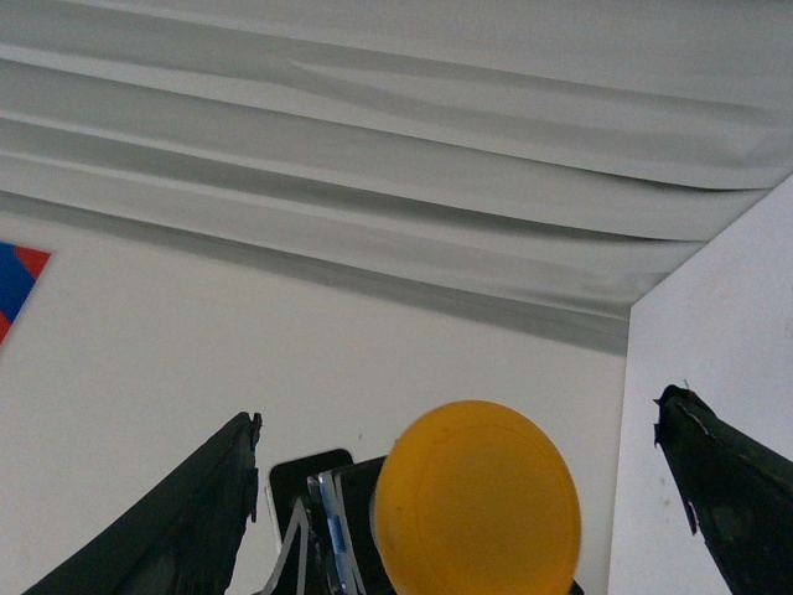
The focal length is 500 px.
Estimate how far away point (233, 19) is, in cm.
42.1
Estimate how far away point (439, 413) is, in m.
0.083
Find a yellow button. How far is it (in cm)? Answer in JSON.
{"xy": [477, 515], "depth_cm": 7.4}
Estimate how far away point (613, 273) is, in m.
0.748
